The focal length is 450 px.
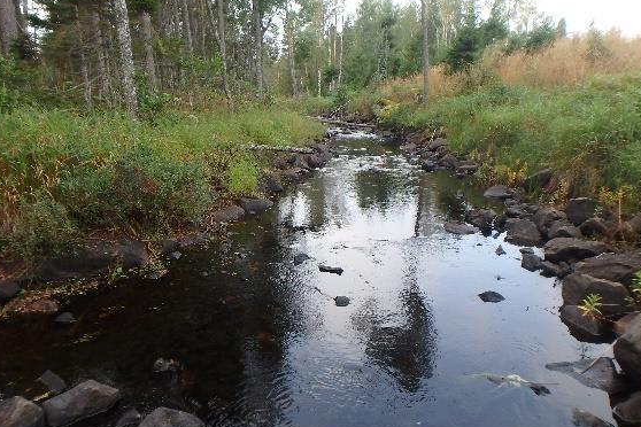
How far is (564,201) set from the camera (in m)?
10.2

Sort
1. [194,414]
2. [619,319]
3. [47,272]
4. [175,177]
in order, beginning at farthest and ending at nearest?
[175,177], [47,272], [619,319], [194,414]

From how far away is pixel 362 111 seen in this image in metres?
34.2

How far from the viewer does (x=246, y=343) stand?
5506 mm

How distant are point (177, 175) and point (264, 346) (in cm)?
419

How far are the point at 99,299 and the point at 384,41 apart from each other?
118 ft

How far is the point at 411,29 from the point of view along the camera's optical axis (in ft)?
162

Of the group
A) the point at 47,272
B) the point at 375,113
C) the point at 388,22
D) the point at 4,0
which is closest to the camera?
the point at 47,272

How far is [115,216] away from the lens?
306 inches

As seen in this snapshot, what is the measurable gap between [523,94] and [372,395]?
16.1m

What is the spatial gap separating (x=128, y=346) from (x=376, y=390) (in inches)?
119

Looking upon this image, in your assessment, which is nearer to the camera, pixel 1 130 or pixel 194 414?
pixel 194 414

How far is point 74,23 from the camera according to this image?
16280 millimetres

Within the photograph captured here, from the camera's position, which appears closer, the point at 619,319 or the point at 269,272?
the point at 619,319

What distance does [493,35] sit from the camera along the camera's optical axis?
28654mm

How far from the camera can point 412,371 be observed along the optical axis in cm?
494

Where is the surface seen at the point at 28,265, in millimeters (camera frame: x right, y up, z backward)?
(-4379, -784, -6696)

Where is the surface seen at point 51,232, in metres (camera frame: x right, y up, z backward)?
(-4.02, -0.28, -6.67)

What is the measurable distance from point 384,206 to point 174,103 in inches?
354

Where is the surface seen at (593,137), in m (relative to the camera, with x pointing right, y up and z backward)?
(5.94, 1.66, -9.76)

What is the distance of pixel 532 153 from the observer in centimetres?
1231

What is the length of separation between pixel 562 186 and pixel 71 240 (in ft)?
33.3
